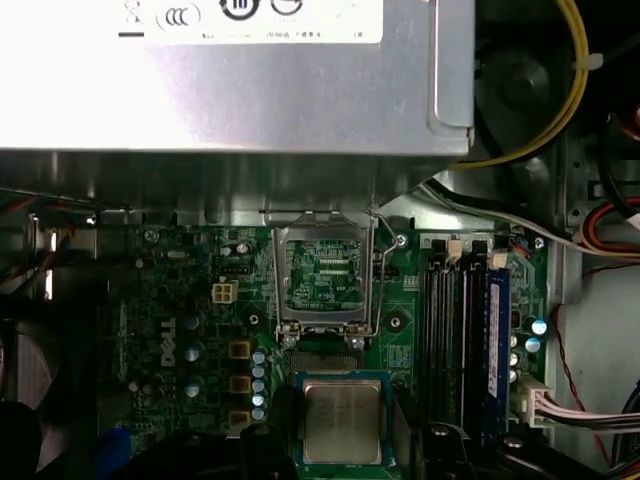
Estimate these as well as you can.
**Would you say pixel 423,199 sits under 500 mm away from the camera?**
yes

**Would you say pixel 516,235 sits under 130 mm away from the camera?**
no

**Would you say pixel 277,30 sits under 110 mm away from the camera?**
yes

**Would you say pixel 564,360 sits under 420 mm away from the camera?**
yes

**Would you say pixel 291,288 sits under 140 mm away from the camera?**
no

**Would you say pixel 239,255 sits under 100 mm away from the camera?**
no

